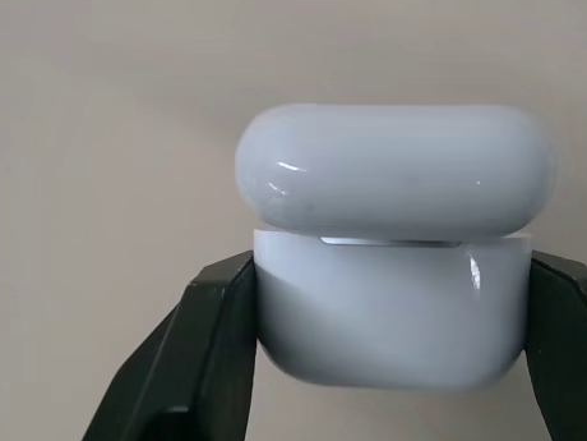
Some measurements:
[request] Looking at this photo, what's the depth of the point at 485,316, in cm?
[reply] 7.9 cm
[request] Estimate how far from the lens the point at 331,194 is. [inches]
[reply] 2.7 in
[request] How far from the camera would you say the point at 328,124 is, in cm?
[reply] 7.2 cm
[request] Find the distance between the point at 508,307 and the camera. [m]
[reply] 0.079 m
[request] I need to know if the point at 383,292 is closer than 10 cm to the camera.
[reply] yes
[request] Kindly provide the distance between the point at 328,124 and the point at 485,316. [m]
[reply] 0.040 m
